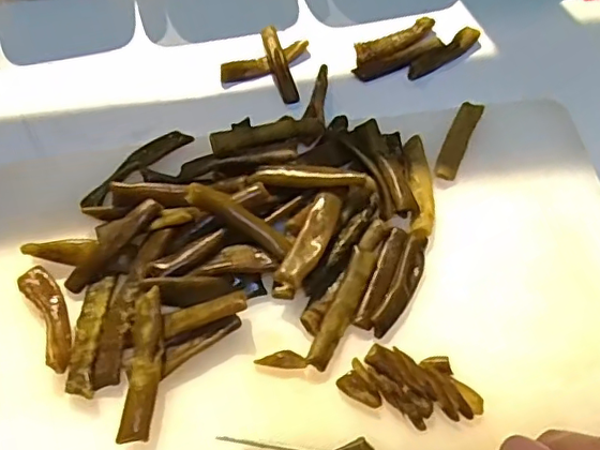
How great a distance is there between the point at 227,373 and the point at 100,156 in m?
0.224

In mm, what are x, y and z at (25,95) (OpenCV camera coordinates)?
(-240, -113, 535)

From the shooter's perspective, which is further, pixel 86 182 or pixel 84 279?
pixel 86 182

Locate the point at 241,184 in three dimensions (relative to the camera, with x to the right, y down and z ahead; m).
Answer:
(-0.042, -0.029, 0.445)

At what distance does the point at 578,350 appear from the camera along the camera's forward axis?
1.375ft

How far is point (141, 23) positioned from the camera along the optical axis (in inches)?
22.74

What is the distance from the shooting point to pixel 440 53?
0.559 metres

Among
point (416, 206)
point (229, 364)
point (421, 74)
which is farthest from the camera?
point (421, 74)

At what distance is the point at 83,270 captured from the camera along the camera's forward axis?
421 millimetres

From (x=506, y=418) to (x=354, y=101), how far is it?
286mm

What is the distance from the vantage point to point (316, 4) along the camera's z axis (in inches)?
23.39

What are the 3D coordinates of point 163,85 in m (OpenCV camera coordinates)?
(-0.122, -0.125, 0.546)

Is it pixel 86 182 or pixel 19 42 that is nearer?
pixel 86 182

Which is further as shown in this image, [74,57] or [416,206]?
[74,57]

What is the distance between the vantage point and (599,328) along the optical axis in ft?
1.401

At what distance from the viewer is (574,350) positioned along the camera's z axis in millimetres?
419

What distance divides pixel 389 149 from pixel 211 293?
0.178m

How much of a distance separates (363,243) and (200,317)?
0.125 m

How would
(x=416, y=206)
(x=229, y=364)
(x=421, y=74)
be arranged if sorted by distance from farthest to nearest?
(x=421, y=74) → (x=416, y=206) → (x=229, y=364)

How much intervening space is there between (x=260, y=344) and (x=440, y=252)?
0.147m

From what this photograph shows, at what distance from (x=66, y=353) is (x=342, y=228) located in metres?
0.201

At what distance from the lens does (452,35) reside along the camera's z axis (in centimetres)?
56.2

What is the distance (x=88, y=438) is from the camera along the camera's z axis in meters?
0.379
